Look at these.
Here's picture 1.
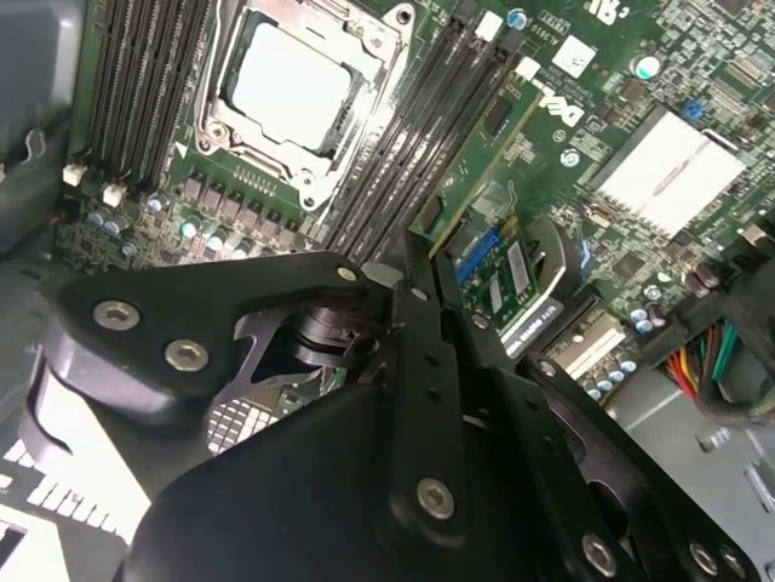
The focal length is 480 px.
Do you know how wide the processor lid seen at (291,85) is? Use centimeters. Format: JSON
{"result_cm": 4.5}
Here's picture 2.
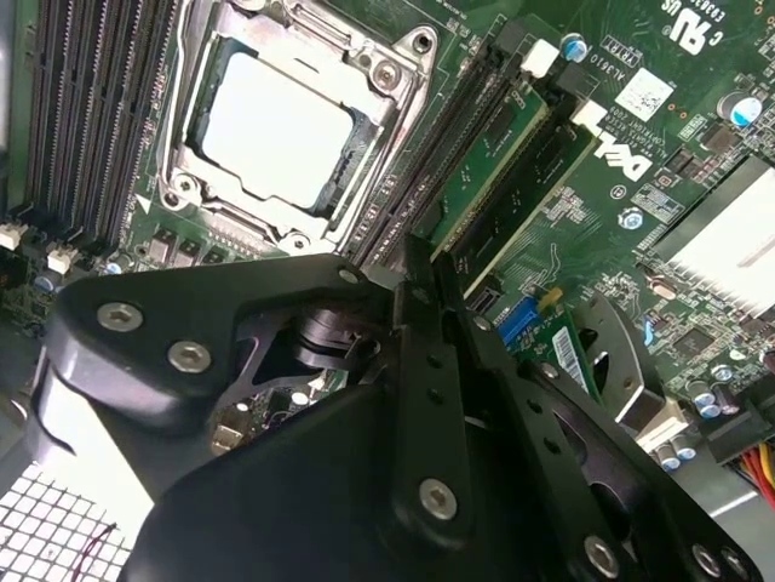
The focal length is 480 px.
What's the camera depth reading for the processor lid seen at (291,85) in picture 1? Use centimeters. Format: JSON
{"result_cm": 20.3}
